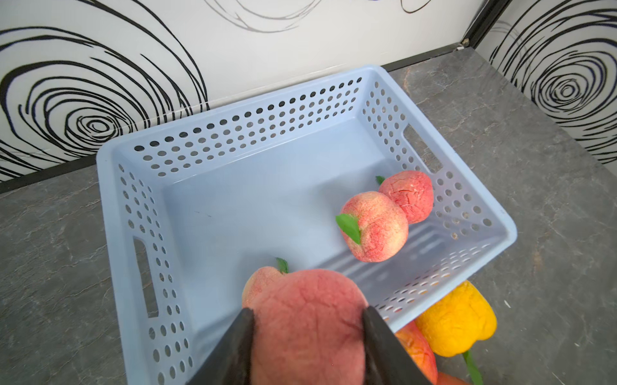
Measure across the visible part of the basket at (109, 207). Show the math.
True size ≈ 34.9 cm
Edge pixels: (110, 269), (474, 174)
Apparent size = √((474 - 110)² + (269 - 174)²) = 376 px
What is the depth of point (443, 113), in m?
0.393
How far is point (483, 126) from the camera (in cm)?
38.9
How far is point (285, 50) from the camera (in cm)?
34.4
